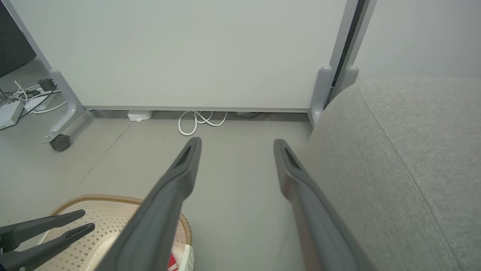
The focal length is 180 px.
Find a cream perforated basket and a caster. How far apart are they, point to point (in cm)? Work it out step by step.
Cream perforated basket: at (111, 210), depth ≈ 37.8 cm
Caster: at (61, 143), depth ≈ 65.7 cm
Gap across the image ≈ 41.0 cm
Depth gap = 65.7 − 37.8 = 27.9 cm
Straight-line distance = √(gap across the image² + depth gap²) = √(41.0² + 27.9²) = 49.6 cm
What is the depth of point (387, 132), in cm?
20.9
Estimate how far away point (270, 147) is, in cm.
64.5
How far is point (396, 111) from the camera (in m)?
0.222
